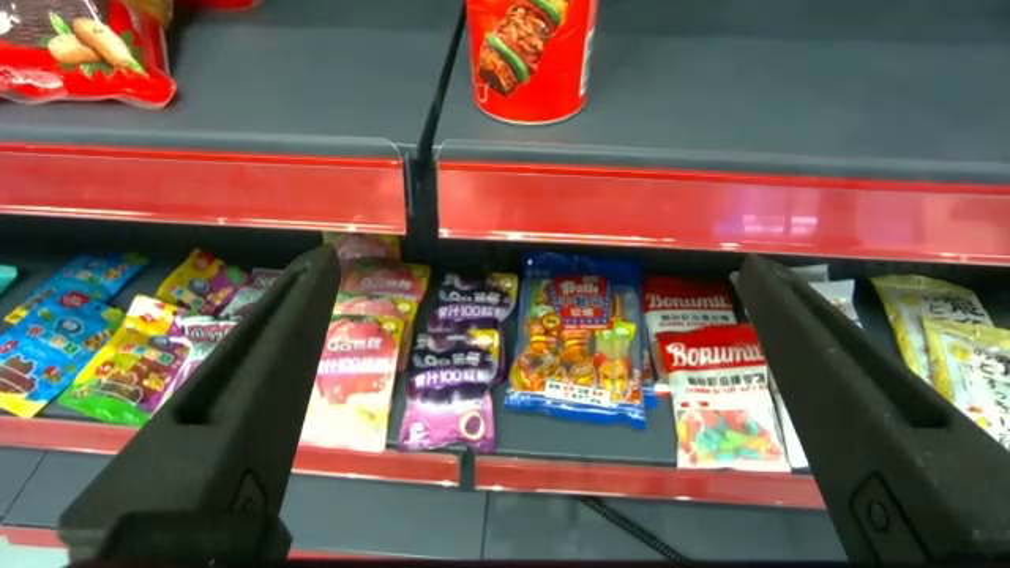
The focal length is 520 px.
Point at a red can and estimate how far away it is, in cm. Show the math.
Pixel: (532, 60)
Endpoints: (471, 62), (587, 62)
Size in the image = 587 − 471 = 116 px
Actual size ≈ 6.0 cm
Distance from the camera = focal length × actual size / size in the image = 520 × 6.0 / 116 = 26.9 cm
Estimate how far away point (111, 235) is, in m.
0.790
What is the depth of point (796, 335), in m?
0.105
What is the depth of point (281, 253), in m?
0.776
